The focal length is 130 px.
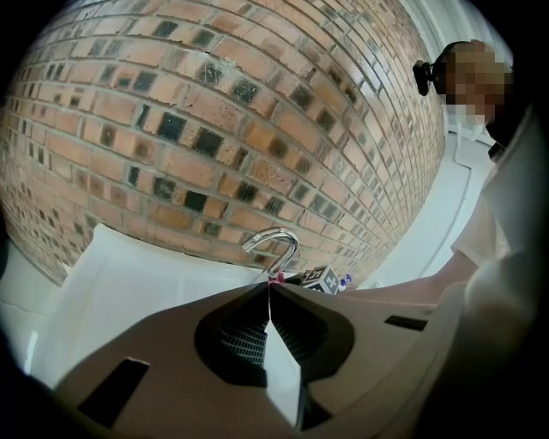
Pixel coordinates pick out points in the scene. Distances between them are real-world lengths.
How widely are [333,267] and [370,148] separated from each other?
0.583 m

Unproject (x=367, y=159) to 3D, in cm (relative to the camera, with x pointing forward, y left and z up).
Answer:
(34.4, -30.7, 18.8)

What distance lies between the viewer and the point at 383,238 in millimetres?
721

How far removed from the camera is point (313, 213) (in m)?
0.385

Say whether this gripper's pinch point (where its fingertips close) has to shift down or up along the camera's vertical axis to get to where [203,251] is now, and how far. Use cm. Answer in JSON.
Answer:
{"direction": "down", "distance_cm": 4.2}

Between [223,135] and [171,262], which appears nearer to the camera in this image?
[223,135]

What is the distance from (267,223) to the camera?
35.0 cm

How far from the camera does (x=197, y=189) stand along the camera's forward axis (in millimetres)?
249

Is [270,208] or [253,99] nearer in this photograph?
[253,99]

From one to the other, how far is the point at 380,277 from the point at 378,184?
46.42 inches

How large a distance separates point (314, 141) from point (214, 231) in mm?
331

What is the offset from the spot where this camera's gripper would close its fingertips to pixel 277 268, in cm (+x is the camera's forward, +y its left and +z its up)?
(24.5, -0.5, -9.3)

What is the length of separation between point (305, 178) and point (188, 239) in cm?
34.1

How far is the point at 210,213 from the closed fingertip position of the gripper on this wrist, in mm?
241

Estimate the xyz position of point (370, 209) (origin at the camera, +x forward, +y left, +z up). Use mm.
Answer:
(484, -422, 35)

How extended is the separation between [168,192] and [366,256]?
107.7cm

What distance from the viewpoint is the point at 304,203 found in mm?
355

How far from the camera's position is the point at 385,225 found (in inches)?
25.08

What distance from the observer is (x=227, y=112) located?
192 mm

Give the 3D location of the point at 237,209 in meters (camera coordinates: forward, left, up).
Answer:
(0.302, 0.085, 0.019)

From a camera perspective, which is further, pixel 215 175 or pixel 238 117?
pixel 215 175

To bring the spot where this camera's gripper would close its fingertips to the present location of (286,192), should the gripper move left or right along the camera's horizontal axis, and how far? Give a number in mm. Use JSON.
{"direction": "right", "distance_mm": 25}

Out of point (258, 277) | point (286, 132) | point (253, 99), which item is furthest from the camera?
point (258, 277)

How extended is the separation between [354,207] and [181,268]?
0.602 meters

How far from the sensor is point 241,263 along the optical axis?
40.2 cm

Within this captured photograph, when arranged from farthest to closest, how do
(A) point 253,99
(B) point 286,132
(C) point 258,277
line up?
(C) point 258,277 > (B) point 286,132 > (A) point 253,99

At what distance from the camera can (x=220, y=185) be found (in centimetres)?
26.1
